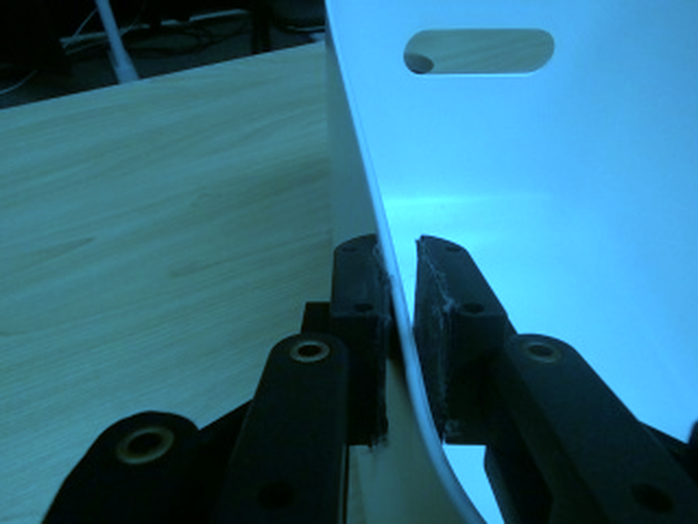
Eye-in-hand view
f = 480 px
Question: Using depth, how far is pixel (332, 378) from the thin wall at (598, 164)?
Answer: They're about 11.0 in apart.

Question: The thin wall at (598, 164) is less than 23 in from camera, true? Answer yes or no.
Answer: Yes

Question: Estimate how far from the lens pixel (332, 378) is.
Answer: That's 2.6 in.

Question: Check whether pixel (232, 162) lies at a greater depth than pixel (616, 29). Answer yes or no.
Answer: Yes

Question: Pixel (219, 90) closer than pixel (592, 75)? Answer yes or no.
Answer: No

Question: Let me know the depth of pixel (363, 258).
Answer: That's 3.8 in.

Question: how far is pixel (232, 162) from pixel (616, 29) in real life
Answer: Roughly 10.2 in in a straight line.

